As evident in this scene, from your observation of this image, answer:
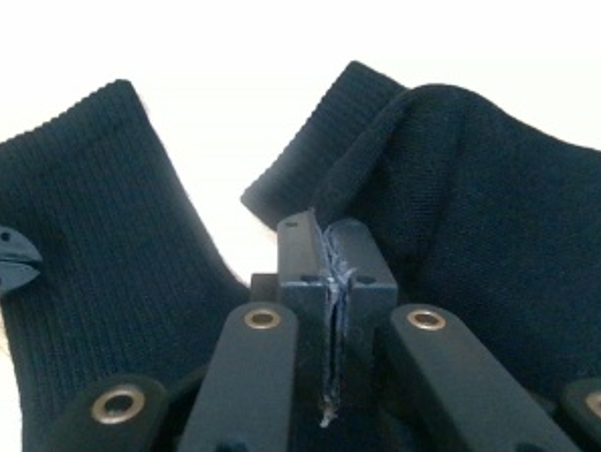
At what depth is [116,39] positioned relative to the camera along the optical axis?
185mm

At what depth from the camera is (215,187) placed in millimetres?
157

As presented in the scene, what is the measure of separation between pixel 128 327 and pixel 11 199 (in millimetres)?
68

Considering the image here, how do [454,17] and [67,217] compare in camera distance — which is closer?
[67,217]

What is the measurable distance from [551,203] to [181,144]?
0.407 feet

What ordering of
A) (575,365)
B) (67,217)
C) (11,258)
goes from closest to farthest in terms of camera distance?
(575,365), (11,258), (67,217)

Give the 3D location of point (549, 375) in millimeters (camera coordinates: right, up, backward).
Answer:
(58, -35, -106)

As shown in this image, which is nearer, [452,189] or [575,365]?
[575,365]

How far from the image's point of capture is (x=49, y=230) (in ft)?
0.488

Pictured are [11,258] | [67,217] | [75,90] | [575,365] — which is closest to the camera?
[575,365]

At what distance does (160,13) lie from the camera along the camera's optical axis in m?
0.189

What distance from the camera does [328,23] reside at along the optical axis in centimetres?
18.2

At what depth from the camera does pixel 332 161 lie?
14.4 centimetres

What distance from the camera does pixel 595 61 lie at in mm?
170

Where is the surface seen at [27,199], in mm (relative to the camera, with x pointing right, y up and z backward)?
(-99, 10, -154)

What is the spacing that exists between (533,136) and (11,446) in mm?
185

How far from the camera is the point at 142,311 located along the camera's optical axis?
0.450 ft

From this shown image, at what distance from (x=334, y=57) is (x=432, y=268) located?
0.317ft

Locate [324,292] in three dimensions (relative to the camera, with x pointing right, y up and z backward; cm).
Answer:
(0.4, -1.2, -8.1)

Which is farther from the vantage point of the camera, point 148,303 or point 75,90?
point 75,90

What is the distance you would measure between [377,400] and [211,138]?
0.115m

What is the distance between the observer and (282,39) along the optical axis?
0.593 ft

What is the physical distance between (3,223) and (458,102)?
0.158 m
